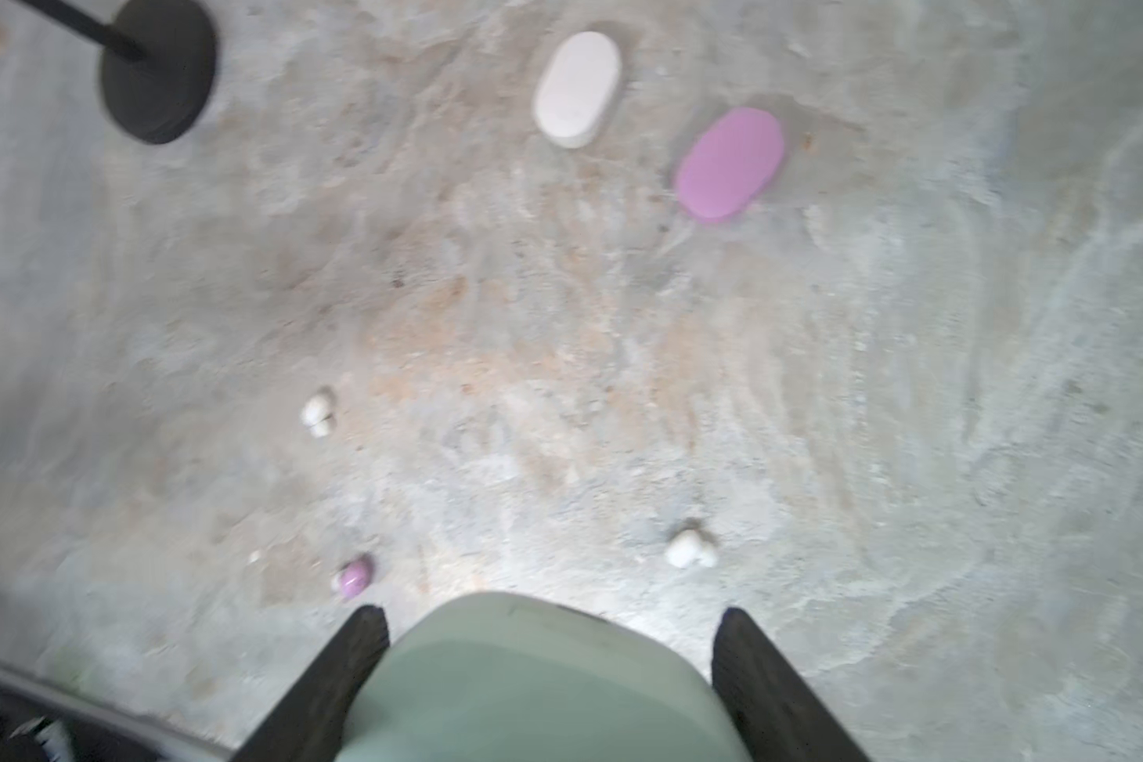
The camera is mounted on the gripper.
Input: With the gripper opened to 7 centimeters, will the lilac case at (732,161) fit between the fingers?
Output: Yes.
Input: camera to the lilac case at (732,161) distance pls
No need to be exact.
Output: 0.28 meters.
